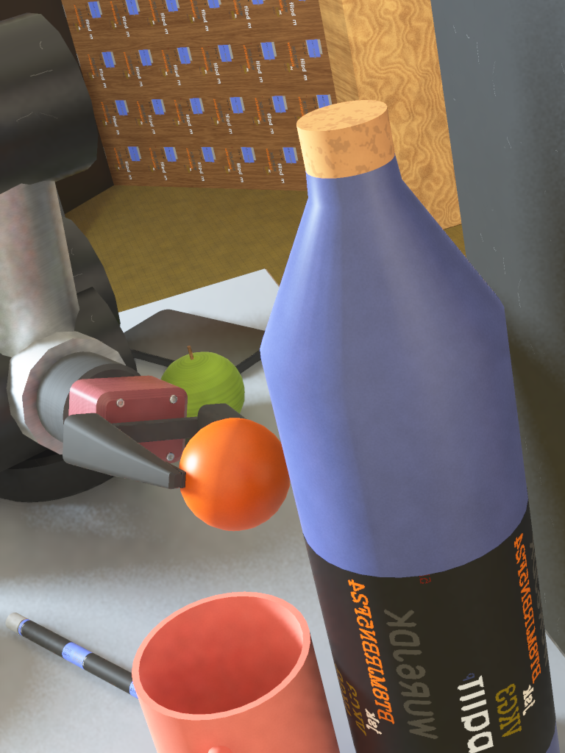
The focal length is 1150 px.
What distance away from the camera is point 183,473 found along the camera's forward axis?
565 mm

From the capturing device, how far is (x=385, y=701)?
446 millimetres

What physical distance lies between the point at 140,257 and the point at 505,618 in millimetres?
3397

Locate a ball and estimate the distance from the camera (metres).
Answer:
(235, 474), 0.555 metres

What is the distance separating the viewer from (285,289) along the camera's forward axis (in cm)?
39.6

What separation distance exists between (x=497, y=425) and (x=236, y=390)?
434mm

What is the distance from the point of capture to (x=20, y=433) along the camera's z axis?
2.428 feet

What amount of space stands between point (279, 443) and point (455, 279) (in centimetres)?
21.3

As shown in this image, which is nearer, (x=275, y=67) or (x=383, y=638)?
(x=383, y=638)

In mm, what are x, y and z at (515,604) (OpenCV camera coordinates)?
(87, 85, 431)

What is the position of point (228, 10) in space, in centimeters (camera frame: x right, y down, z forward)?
(-17.7, -120.1, 378.4)

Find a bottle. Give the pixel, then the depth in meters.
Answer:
[406,459], 0.386 meters

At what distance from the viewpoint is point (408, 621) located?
1.376ft

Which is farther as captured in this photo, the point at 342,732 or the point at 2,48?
the point at 2,48

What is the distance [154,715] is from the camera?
0.459 m

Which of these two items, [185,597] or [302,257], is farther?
[185,597]

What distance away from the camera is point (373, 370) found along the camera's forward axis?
373mm

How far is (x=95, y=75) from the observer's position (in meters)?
4.260

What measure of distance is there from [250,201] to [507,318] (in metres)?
2.970
